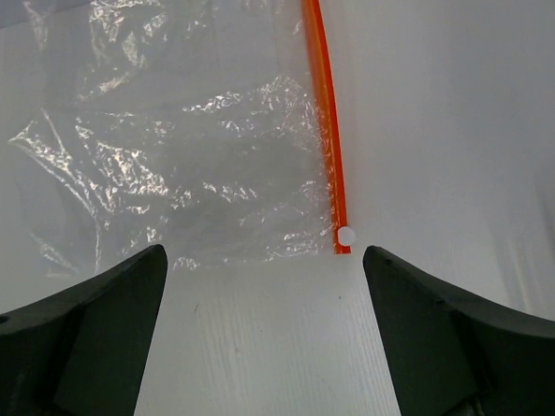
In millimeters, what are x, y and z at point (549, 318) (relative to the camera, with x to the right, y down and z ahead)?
(213, 86, 284)

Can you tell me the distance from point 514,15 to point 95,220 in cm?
40.4

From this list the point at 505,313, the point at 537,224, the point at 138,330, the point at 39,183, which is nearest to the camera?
the point at 505,313

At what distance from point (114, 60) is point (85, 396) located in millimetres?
335

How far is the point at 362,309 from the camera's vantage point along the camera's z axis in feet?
0.99

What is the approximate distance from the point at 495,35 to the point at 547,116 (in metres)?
0.08

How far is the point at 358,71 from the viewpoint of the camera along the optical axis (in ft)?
1.03

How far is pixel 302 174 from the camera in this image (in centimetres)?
31.4

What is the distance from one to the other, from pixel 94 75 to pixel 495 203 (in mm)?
375

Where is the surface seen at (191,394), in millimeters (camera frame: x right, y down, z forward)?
(-75, 161, 312)

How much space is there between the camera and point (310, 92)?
31.8cm

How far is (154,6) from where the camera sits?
34.1 cm

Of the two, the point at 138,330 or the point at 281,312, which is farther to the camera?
the point at 281,312

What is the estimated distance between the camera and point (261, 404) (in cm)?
30.5

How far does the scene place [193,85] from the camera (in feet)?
1.08

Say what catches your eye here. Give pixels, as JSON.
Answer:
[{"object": "clear zip-top bag", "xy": [188, 150]}]

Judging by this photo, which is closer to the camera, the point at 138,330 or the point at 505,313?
the point at 505,313

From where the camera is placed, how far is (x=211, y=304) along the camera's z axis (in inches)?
12.40
